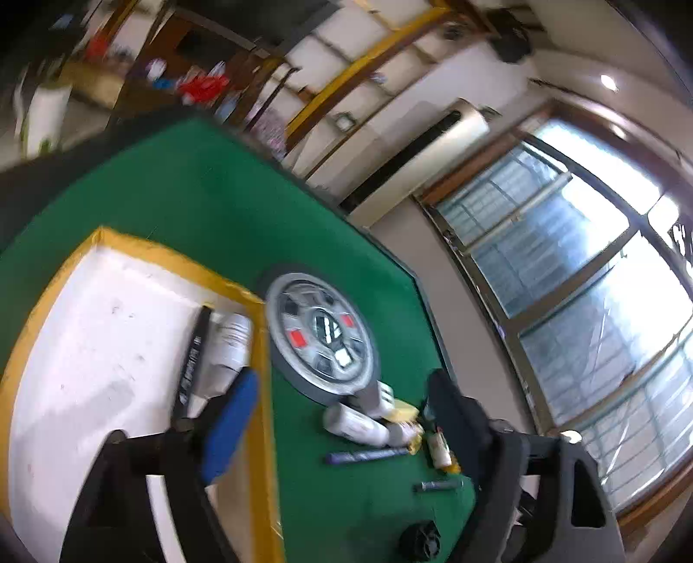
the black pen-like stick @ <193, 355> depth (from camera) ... 18.4 centimetres
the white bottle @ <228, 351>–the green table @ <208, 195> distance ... 25.2 centimetres
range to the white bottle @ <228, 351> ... 19.5 centimetres
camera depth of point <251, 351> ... 21.6 centimetres
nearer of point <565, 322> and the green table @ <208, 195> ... the green table @ <208, 195>
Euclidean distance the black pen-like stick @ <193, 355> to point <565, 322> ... 154.7 centimetres
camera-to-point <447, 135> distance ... 153.7 centimetres
